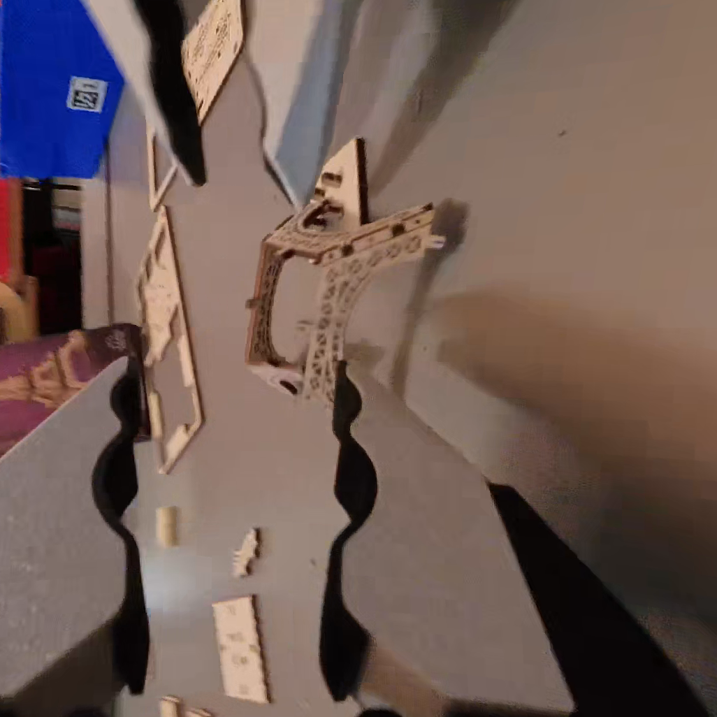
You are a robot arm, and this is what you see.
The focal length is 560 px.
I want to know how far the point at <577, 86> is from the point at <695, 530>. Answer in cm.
9.2

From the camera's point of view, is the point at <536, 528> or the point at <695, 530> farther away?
point at <695, 530>

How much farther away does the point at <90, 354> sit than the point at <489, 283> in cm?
24.4

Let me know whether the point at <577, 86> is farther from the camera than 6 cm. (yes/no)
yes

